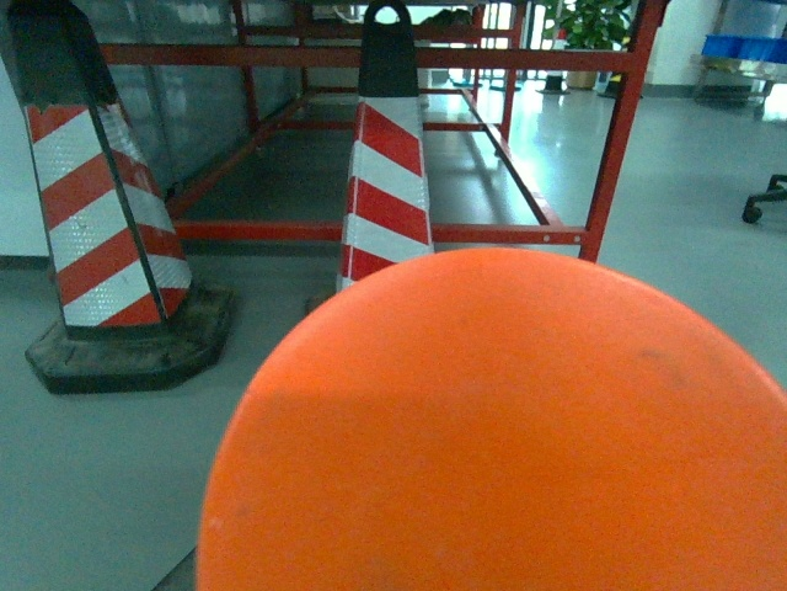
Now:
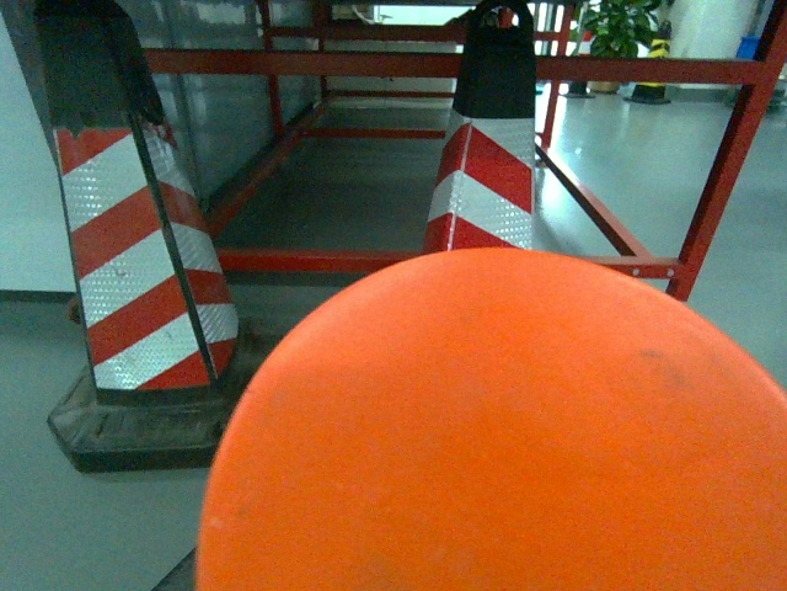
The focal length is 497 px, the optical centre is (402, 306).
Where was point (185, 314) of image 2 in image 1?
[137, 261]
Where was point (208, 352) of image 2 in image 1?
[158, 295]
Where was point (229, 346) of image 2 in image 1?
[179, 294]
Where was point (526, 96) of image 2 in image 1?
[407, 77]
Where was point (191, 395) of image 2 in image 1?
[145, 332]
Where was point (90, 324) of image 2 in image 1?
[58, 270]
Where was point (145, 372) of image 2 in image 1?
[106, 311]
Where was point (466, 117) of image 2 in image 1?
[361, 96]
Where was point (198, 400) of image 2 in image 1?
[152, 336]
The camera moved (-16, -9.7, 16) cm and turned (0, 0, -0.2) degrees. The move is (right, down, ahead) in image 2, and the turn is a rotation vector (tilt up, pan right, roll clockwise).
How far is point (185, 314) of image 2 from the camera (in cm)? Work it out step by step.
Match in image 1: (137, 261)
Lens distortion: small
Without the rotation = (137, 261) rotated by (0, 0, 0.2) degrees = (137, 260)
Disparity in y = 260 - 314 = -54 px
Pixels from centre = 260 - 306 = -46 px
Depth = (focal length × move down - pixels from centre × move ahead) / disparity = (497 × (-9.7) - (-46) × 16) / (-54) = (-4820.9 - (-736)) / (-54) = -4084.9 / (-54) = 75.6 cm
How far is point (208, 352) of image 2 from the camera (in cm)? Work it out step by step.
Match in image 1: (158, 295)
Lens distortion: small
Without the rotation = (158, 295) rotated by (0, 0, 0.2) degrees = (158, 294)
Disparity in y = 294 - 352 = -58 px
Pixels from centre = 294 - 306 = -12 px
Depth = (focal length × move down - pixels from centre × move ahead) / disparity = (497 × (-9.7) - (-12) × 16) / (-58) = (-4820.9 - (-192)) / (-58) = -4628.9 / (-58) = 79.8 cm
